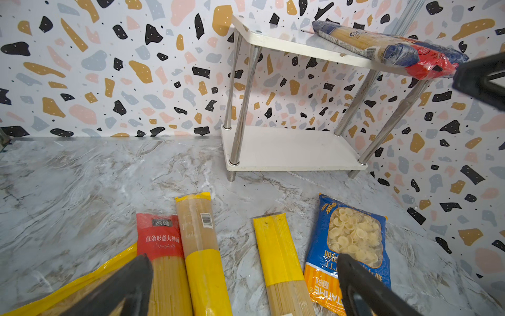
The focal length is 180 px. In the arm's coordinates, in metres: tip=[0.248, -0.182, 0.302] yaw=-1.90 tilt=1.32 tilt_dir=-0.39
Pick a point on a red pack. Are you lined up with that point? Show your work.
Red pack: at (161, 246)
Going straight down, the gripper lands: below the image
Offset right in the image ≈ -0.105 m
Offset up in the image ≈ 0.117 m
Image right, in the arm's axes = (cos(yaw), sin(yaw)) = (cos(-1.90), sin(-1.90)) = (-0.323, -0.946)
Image up, in the arm's axes = (-sin(yaw), cos(yaw)) = (0.946, -0.323)
Move = offset right × image right + offset up × image up = -0.105 × (-0.323, -0.946) + 0.117 × (0.946, -0.323) = (0.145, 0.062) m
New position = tip + move = (0.248, -0.182) + (0.145, 0.062) = (0.393, -0.120) m
Distance to move = √(0.145² + 0.062²) = 0.158 m
Lined up (within 0.02 m)? 0.158 ≥ 0.02, so no
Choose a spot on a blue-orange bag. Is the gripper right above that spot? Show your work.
Blue-orange bag: at (352, 237)
Going straight down, the gripper lands: below the image
Offset right in the image ≈ 0.312 m
Offset up in the image ≈ 0.173 m
Image right, in the arm's axes = (cos(yaw), sin(yaw)) = (cos(-1.90), sin(-1.90)) = (-0.323, -0.946)
Image up, in the arm's axes = (-sin(yaw), cos(yaw)) = (0.946, -0.323)
Move = offset right × image right + offset up × image up = 0.312 × (-0.323, -0.946) + 0.173 × (0.946, -0.323) = (0.063, -0.351) m
New position = tip + move = (0.248, -0.182) + (0.063, -0.351) = (0.311, -0.533) m
Distance to move = √(0.063² + (-0.351)²) = 0.357 m
Lined up (within 0.02 m)? 0.357 ≥ 0.02, so no
